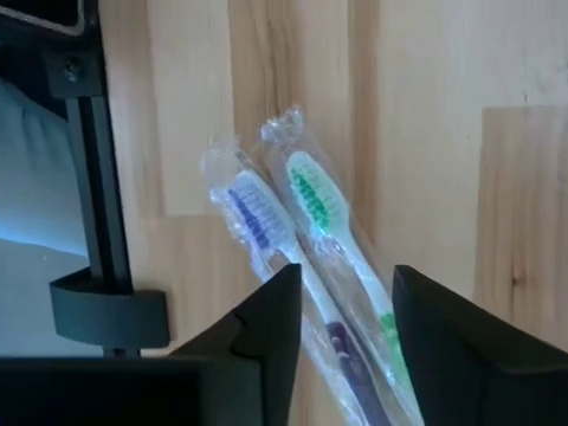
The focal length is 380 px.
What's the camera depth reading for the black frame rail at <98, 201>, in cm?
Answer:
17.1 centimeters.
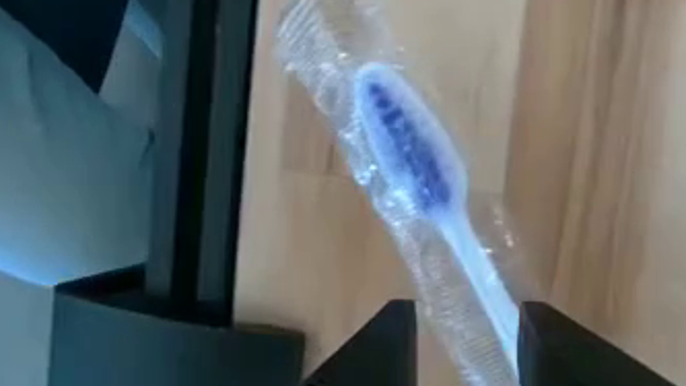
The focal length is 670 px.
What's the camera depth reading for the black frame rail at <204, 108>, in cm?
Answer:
14.6 centimeters.
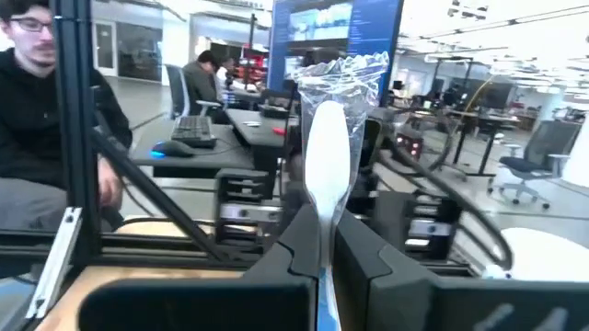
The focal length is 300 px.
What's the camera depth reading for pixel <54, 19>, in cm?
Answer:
38.4 centimeters.
